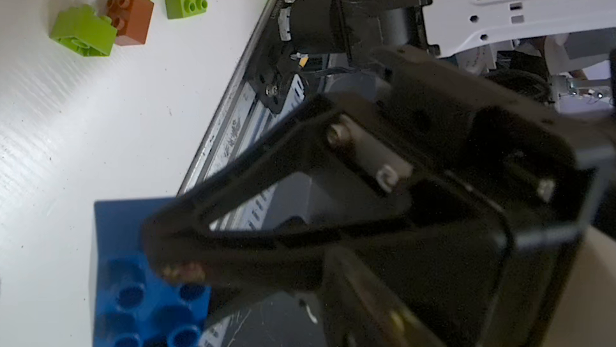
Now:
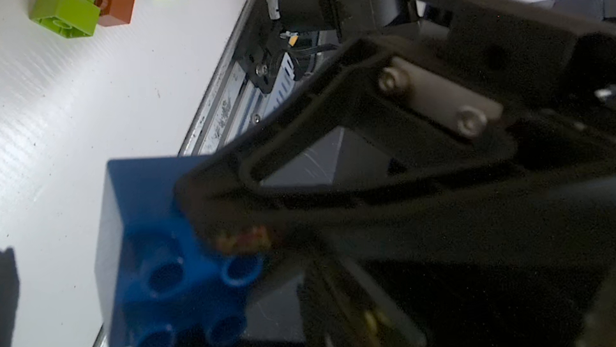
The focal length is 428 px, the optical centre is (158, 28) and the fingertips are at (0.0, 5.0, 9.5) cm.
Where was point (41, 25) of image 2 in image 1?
[60, 44]
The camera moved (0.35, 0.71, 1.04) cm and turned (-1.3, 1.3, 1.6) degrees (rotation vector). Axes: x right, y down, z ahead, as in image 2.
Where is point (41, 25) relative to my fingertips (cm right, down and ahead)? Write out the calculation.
In image 1: (60, 44)
Lens distortion: small, but non-square pixels can throw off triangulation
Estimated depth: about 28.8 cm
Right of the camera = (x - centre x) * depth / focal length = (41 - 158) * 28.8 / 428 = -7.9 cm
Down from the camera = (y - centre y) * depth / focal length = (25 - 28) * 28.8 / 428 = -0.2 cm
From the fingertips = (right, down, depth) - fingertips = (-7.9, -0.2, 28.8) - (0.0, 5.0, 9.5) = (-7.9, -5.2, 19.3) cm
Is that point where the fingertips would close? no
